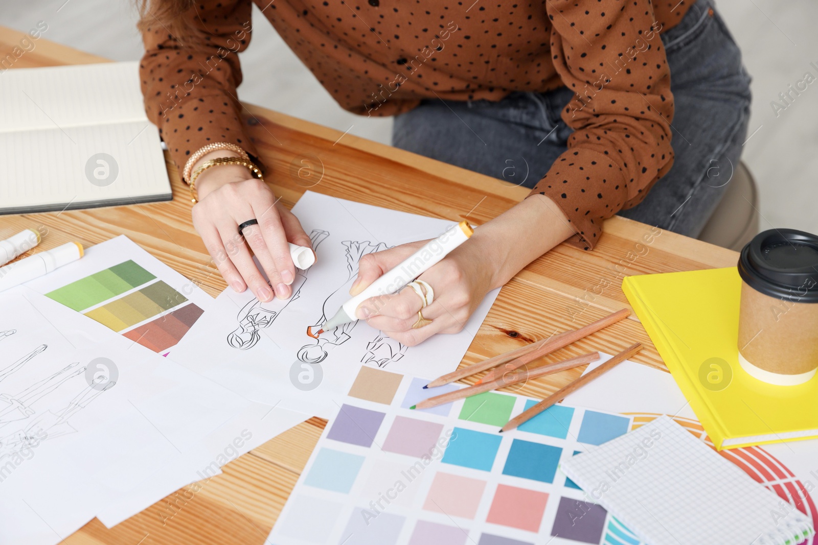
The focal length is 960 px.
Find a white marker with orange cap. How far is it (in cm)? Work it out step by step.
Position in the image: (402, 274)
Opposite edges: (310, 336), (470, 226)
Size in the image = √((470 − 310)² + (336 − 226)²) = 194 px
Actual size ≈ 15.2 cm
Depth = focal length × actual size ÷ size in the image = 960 × 15.2 ÷ 194 = 75.2 cm
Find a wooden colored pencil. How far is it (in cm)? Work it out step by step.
Position in the image: (508, 380)
Opposite edges: (410, 408), (598, 355)
Size in the image = √((598 − 410)² + (408 − 355)²) = 195 px
Actual size ≈ 15.0 cm
Depth = focal length × actual size ÷ size in the image = 960 × 15.0 ÷ 195 = 73.8 cm
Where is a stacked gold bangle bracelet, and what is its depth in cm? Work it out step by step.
Position in the image: (217, 164)
Opposite edges: (189, 182), (252, 162)
Size in the image = √((252 − 189)² + (182 − 162)²) = 66 px
Actual size ≈ 6.3 cm
Depth = focal length × actual size ÷ size in the image = 960 × 6.3 ÷ 66 = 91.6 cm
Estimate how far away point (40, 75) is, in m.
1.051
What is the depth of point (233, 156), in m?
0.925
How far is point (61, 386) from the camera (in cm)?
73.0
